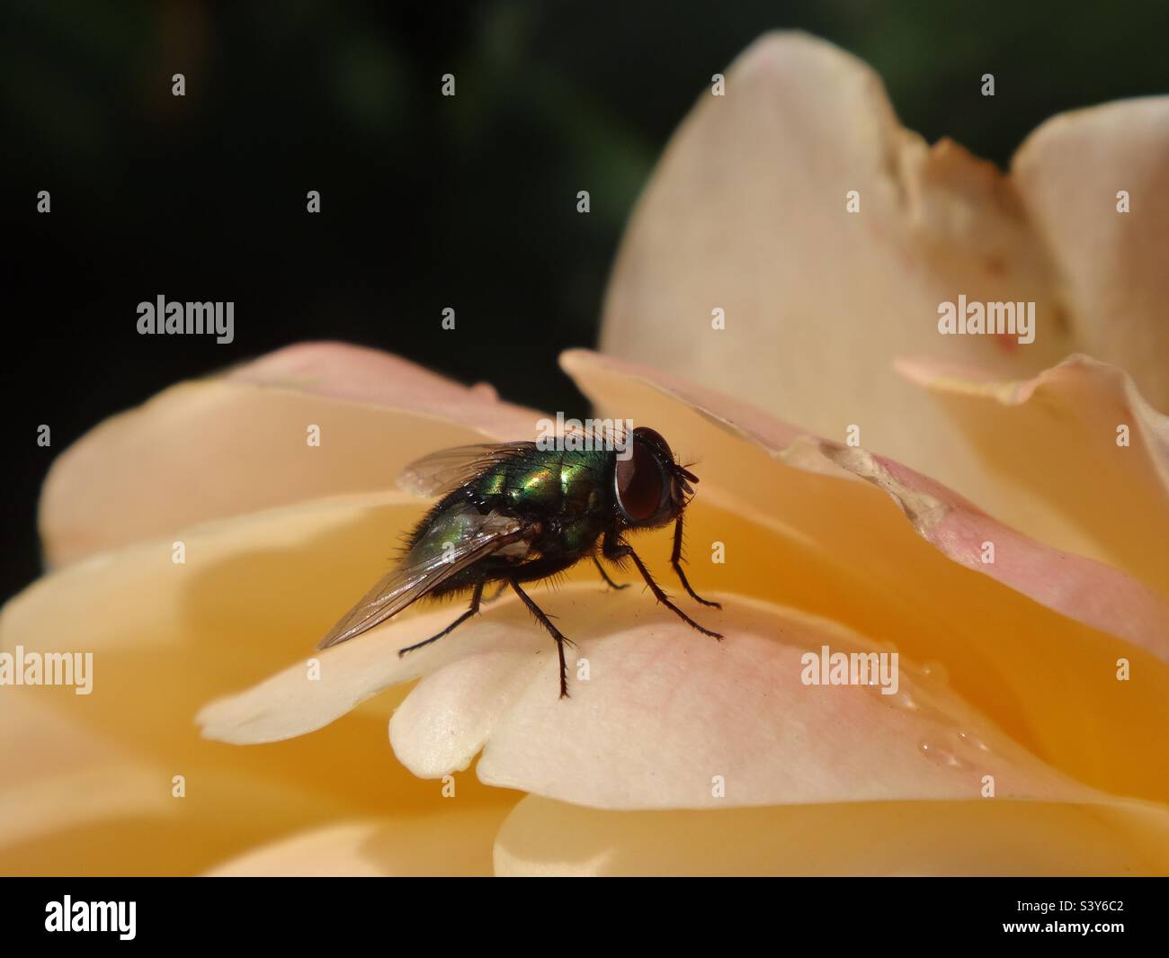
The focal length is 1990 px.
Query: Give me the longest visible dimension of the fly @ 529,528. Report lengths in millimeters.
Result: 10 millimeters, roughly.
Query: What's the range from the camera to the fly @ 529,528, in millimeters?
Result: Roughly 48 millimeters.
